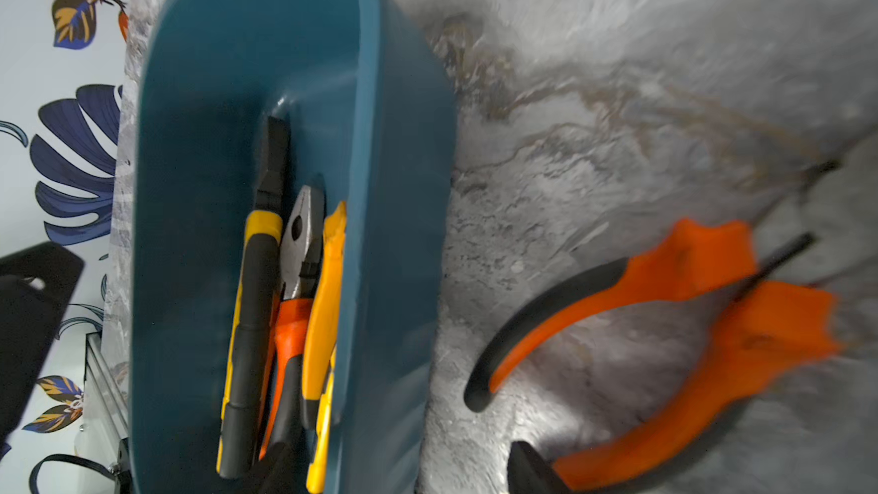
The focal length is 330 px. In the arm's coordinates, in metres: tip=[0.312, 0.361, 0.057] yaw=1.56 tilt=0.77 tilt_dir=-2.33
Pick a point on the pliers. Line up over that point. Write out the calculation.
Pliers: pixel (774, 320)
Where the gripper would land: (473, 412)
Offset right in the image ≈ 0.078 m
Offset up in the image ≈ 0.041 m
Image right, in the arm's axes = (cos(yaw), sin(yaw)) = (cos(1.56), sin(1.56)) = (0.011, 1.000)
Image up, in the arm's axes = (-sin(yaw), cos(yaw)) = (-1.000, 0.011)
Move = offset right × image right + offset up × image up = 0.078 × (0.011, 1.000) + 0.041 × (-1.000, 0.011) = (-0.040, 0.078) m
Target = tip + move = (0.312, 0.361) + (-0.040, 0.078) = (0.272, 0.439) m
Distance to move = √((-0.040)² + 0.078²) = 0.088 m
Lined up before the move (within 0.02 m)? 0.088 ≥ 0.02, so no
